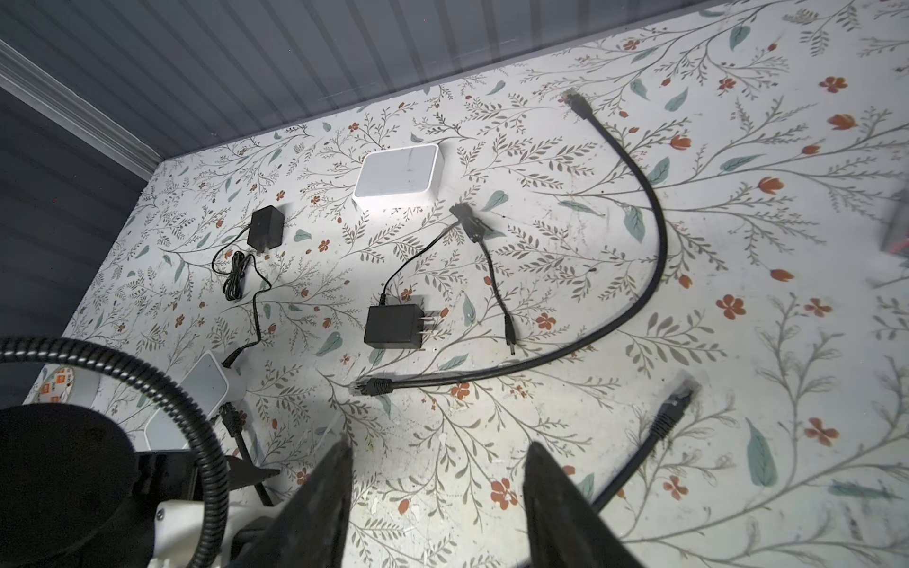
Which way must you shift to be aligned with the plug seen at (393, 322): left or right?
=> left
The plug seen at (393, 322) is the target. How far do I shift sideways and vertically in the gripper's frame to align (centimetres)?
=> 3.8 to the left and 8.0 down
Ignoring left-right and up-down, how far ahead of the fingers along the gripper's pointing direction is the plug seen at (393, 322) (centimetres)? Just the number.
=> 18.3
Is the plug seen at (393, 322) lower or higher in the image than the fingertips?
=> higher
